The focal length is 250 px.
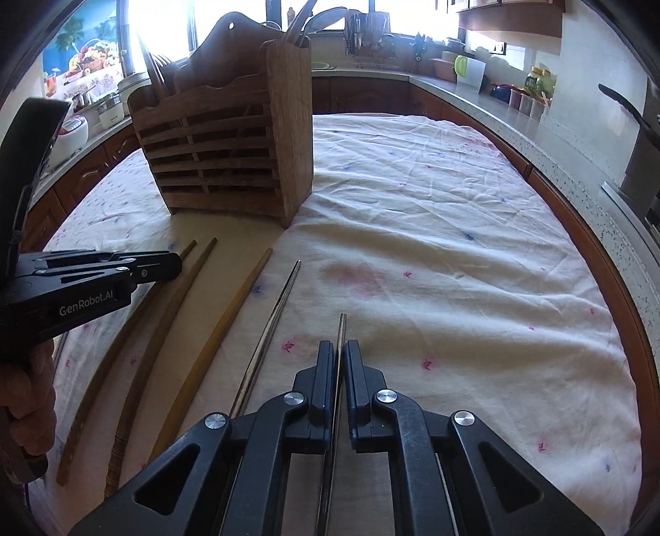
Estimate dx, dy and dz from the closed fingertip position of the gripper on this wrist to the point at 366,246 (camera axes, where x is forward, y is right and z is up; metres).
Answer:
(0.046, 0.021, 0.062)

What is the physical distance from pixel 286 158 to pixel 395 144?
208 millimetres

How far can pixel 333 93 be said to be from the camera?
929mm

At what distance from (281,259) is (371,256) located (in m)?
0.061

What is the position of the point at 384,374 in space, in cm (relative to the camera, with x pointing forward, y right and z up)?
(12.0, 2.5, -4.6)

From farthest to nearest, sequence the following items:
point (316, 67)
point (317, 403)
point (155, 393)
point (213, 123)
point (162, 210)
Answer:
point (316, 67)
point (162, 210)
point (213, 123)
point (155, 393)
point (317, 403)

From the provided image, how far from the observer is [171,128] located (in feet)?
0.455

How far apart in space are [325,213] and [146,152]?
179 millimetres

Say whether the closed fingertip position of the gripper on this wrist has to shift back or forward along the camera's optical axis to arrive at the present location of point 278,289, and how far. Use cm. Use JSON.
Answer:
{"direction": "forward", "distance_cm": 2.5}

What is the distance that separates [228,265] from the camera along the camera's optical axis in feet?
0.548

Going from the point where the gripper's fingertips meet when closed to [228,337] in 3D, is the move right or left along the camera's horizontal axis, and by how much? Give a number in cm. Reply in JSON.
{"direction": "left", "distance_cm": 6.2}

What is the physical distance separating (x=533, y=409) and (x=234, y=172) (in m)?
0.251

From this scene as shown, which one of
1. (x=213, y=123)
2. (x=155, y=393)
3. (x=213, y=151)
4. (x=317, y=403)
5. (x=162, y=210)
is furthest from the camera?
(x=162, y=210)

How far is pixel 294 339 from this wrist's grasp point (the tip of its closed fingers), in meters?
0.024

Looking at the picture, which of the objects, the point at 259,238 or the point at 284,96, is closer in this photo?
the point at 284,96

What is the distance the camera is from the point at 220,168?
0.162 metres

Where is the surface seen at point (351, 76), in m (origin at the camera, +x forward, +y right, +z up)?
(0.857, 0.071, 0.921)

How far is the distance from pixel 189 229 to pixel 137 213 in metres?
0.112

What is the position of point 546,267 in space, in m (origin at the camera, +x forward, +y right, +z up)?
(0.163, 0.182, 0.014)

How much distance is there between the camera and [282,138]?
0.144m

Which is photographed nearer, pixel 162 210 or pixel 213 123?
pixel 213 123

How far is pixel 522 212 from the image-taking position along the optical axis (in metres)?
0.214

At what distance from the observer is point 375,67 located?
103.1cm

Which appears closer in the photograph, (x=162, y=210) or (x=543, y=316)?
(x=543, y=316)

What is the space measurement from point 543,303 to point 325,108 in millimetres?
1208

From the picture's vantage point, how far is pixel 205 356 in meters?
0.124

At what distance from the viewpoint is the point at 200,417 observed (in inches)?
4.05
